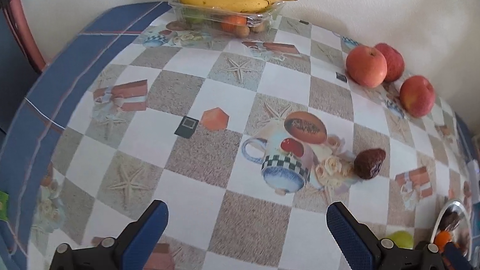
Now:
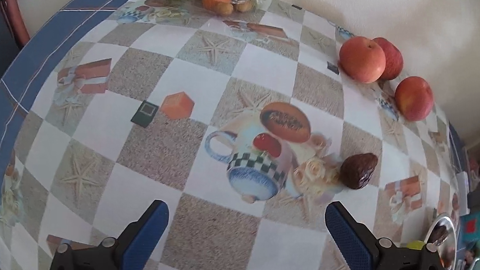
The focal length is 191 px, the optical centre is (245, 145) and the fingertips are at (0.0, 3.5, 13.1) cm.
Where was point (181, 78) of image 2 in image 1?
[214, 95]
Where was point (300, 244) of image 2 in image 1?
[325, 228]
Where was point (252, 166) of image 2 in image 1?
[281, 165]
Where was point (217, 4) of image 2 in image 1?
[235, 27]
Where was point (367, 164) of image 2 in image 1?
[376, 158]
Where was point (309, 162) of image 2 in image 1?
[327, 159]
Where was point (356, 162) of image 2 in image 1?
[366, 157]
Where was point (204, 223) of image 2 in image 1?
[245, 214]
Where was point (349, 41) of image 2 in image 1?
[353, 51]
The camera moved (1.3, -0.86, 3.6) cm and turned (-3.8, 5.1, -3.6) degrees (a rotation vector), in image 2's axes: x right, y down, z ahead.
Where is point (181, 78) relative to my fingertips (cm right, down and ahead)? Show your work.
In image 1: (214, 95)
Lens distortion: too large to triangulate
Depth ≈ 17.8 cm
Right of the camera ≈ -6.6 cm
Down from the camera ≈ -6.9 cm
Offset = (right, down, depth) - fingertips = (-6.6, -6.9, 17.8) - (0.0, 3.5, 13.1) = (-6.6, -10.4, 4.7) cm
Would the fingertips close on that exact spot? no
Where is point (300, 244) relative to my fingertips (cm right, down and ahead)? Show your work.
In image 1: (325, 228)
Lens distortion: large, but it has little effect on this depth
With the camera's turn undone = (325, 228) rotated by (3.8, -5.1, 3.6) degrees = (299, 215)
Shift in y = 215 - 244 = -29 px
Pixels from centre = 215 - 145 = 70 px
Depth = (focal length · move down - pixels from centre · move ahead) / shift = (191 · (-0.86) - 70 · 3.6) / (-29) = (-164.26 - 252) / (-29) = -416.26 / (-29) = 14.4 cm
Right of the camera ≈ 4.7 cm
Down from the camera ≈ 8.6 cm
Offset = (right, down, depth) - fingertips = (4.7, 8.6, 14.4) - (0.0, 3.5, 13.1) = (4.7, 5.1, 1.3) cm
Would the fingertips close on that exact spot? no
